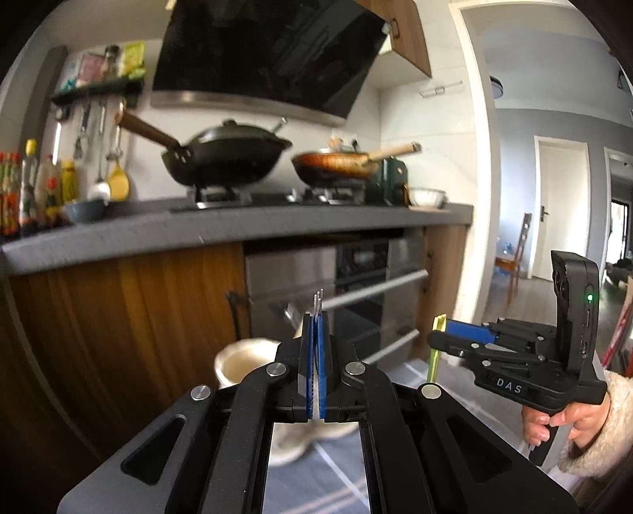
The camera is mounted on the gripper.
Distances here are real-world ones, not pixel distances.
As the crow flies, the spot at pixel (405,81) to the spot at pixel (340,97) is 0.49m.
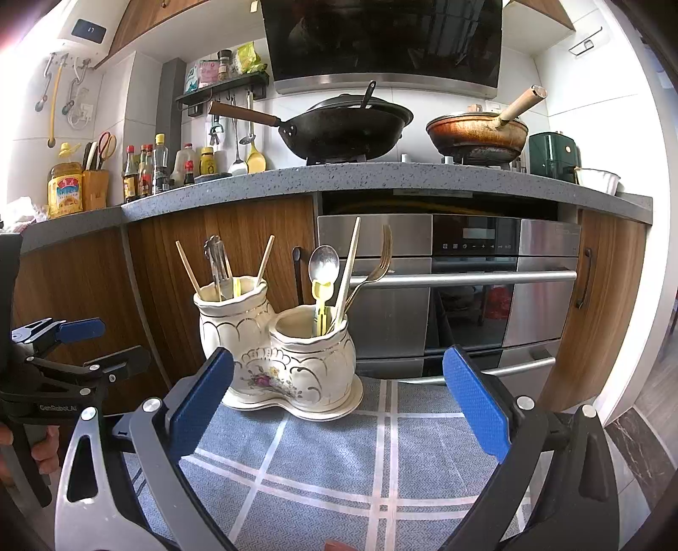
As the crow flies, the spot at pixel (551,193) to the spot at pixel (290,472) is 0.60m.
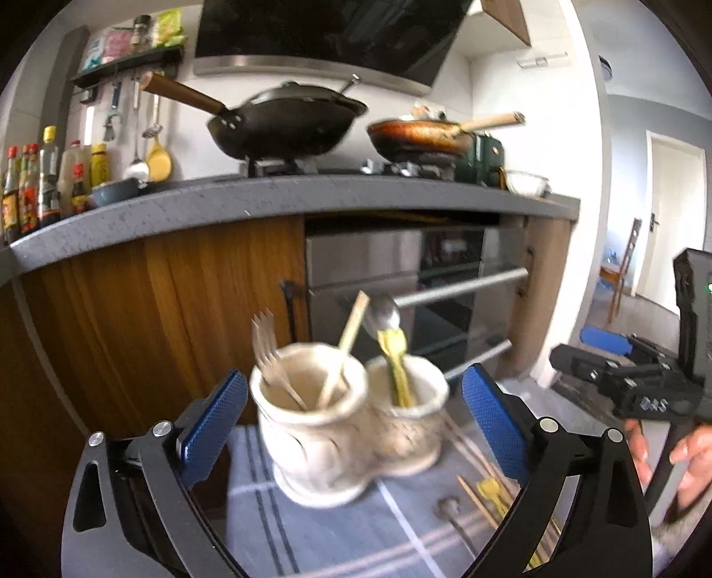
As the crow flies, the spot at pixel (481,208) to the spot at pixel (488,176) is 0.68m.
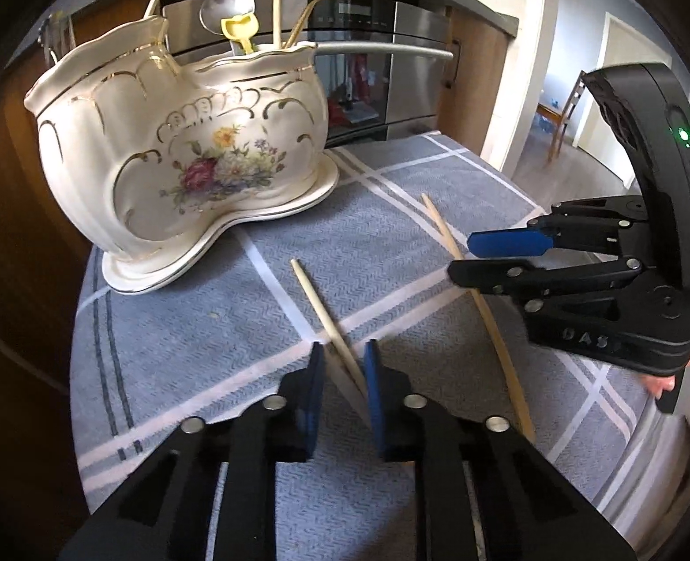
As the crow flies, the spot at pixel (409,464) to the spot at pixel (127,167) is 0.18m.
